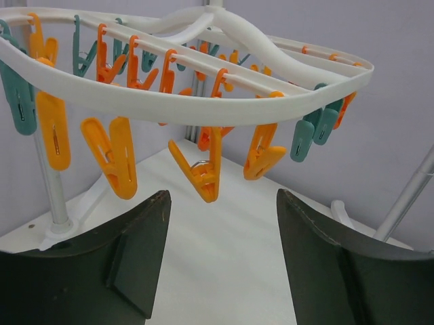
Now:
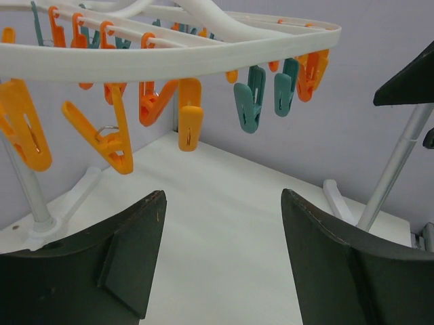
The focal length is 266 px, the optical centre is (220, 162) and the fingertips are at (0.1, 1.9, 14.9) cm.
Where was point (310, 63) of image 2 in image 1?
[349, 96]
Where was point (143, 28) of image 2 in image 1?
[207, 59]
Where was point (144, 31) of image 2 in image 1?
[212, 64]
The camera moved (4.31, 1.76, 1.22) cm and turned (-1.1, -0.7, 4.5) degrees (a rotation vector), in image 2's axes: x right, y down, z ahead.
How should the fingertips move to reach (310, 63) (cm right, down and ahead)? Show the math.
Match in image 1: (349, 96)
Lens distortion: small
With the camera's turn undone = (349, 96) rotated by (1.1, 0.7, -4.5) degrees = (348, 80)
Parallax in x = 348 - 310 = 38 px
Pixels from centre = 348 - 220 = 128 px
Depth = (focal length * move right - pixels from centre * move ahead) / parallax = (266 * 4.31 - 128 * 1.22) / 38 = (1146.46 - 156.16) / 38 = 990.3 / 38 = 26.1 cm
Right of the camera ~ 9.0 cm
Down from the camera ~ -9.9 cm
From the fingertips = (right, down, depth) - fingertips = (9.0, -9.9, 26.1) - (0.1, 1.9, 14.9) = (8.9, -11.8, 11.2) cm
Between the fingers? no
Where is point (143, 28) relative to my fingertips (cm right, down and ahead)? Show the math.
Match in image 1: (207, 59)
Lens distortion: small
With the camera's turn undone = (207, 59) rotated by (1.1, 0.7, -4.5) degrees = (202, 54)
Parallax in x = 202 - 143 = 59 px
Pixels from centre = 202 - 220 = -18 px
Depth = (focal length * move right - pixels from centre * move ahead) / parallax = (266 * 4.31 - (-18) * 1.22) / 59 = (1146.46 - (-21.96)) / 59 = 1168.42 / 59 = 19.8 cm
Right of the camera = (x - centre x) * depth / focal length = (143 - 220) * 19.8 / 266 = -5.7 cm
Down from the camera = (y - centre y) * depth / focal length = (28 - 162) * 19.8 / 266 = -10.0 cm
From the fingertips = (right, down, depth) - fingertips = (-5.7, -10.0, 19.8) - (0.1, 1.9, 14.9) = (-5.8, -11.9, 4.9) cm
Between the fingers? no
